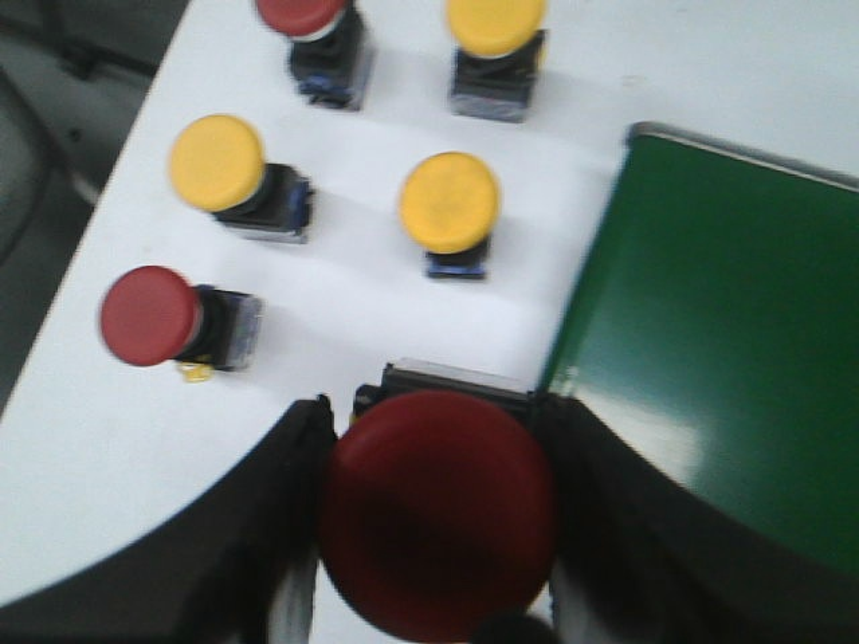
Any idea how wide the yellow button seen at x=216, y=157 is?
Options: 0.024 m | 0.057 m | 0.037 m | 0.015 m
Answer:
0.037 m
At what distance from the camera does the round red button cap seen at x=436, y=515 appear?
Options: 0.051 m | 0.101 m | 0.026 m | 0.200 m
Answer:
0.101 m
